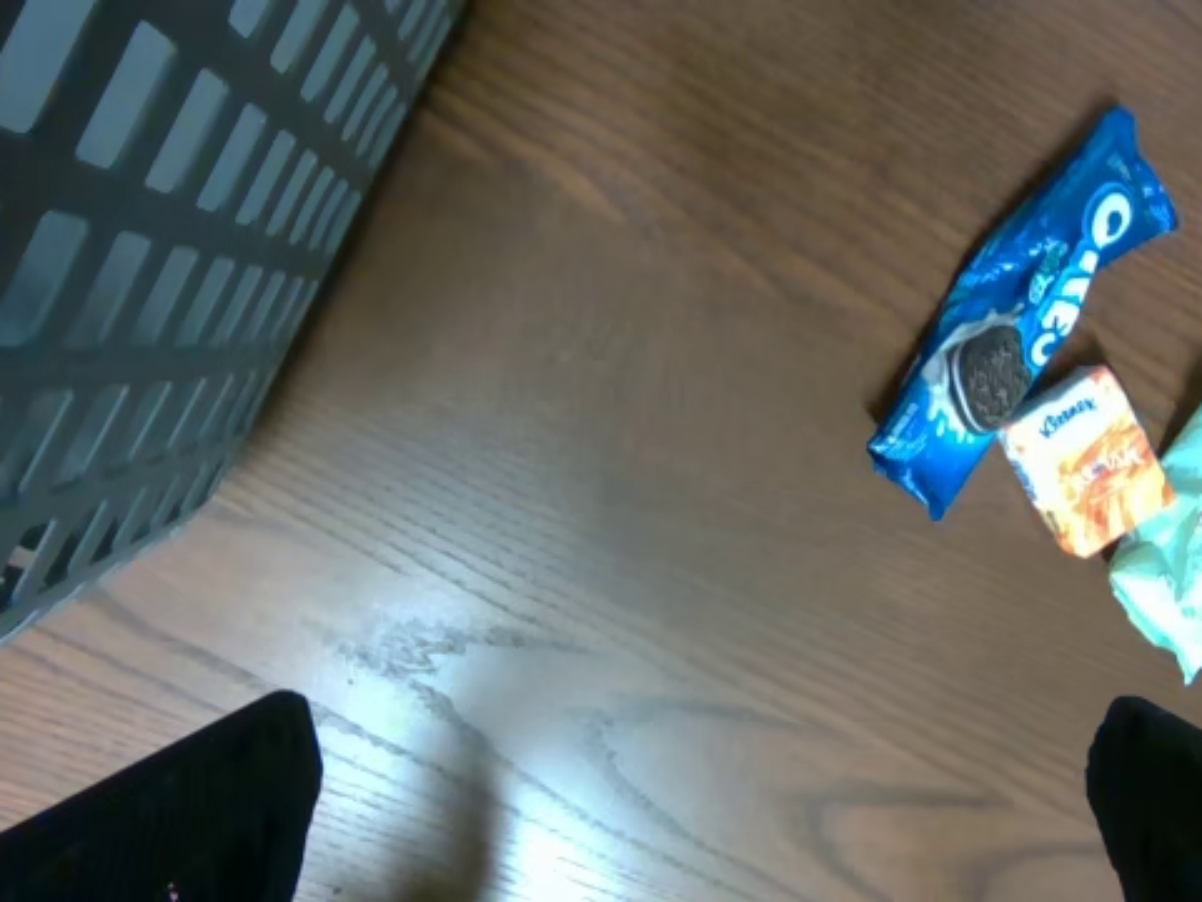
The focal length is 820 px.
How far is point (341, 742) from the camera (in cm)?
36.3
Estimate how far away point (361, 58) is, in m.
0.24
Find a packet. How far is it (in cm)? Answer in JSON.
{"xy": [1103, 209], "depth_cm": 34.2}
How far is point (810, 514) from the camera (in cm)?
37.9
